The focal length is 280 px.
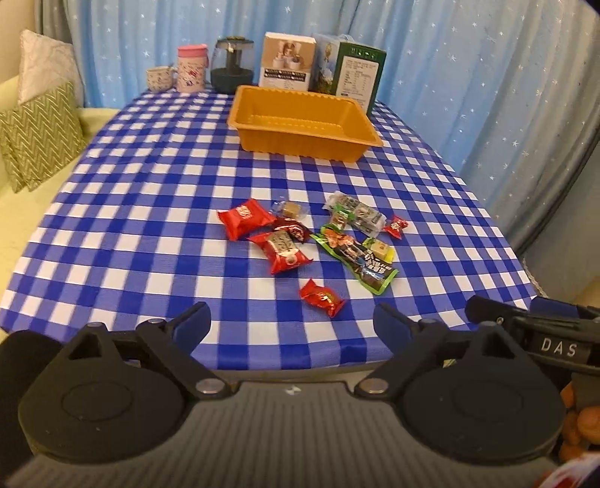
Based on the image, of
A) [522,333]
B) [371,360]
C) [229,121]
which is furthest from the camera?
[229,121]

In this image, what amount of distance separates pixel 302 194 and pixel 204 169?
0.541 feet

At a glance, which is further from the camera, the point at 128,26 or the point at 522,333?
the point at 128,26

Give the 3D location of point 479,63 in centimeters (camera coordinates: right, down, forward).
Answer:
(70.0, -65.5, 72.4)

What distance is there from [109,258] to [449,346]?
0.340 meters

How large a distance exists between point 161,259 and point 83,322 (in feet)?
0.387

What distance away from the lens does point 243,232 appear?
0.334 meters

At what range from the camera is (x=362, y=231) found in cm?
37.9

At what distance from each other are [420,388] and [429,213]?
44.6 cm

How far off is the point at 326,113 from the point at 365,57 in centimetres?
18.0

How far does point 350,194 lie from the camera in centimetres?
44.2

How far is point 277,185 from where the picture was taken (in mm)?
427

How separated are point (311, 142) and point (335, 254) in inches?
8.78

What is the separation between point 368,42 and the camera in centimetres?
74.7

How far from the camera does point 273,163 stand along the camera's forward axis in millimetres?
468

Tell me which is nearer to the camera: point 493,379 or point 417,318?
point 493,379

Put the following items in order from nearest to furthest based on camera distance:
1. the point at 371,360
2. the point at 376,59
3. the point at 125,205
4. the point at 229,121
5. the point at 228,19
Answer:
the point at 371,360 → the point at 125,205 → the point at 229,121 → the point at 376,59 → the point at 228,19

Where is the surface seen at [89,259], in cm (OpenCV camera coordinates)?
(-24.6, 2.7, 27.5)

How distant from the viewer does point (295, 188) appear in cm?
42.8

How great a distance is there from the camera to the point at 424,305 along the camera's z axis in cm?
30.7

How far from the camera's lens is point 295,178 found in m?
0.447

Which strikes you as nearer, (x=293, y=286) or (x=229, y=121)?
(x=293, y=286)

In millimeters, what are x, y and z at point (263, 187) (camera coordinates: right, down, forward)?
(-44, -75, 418)
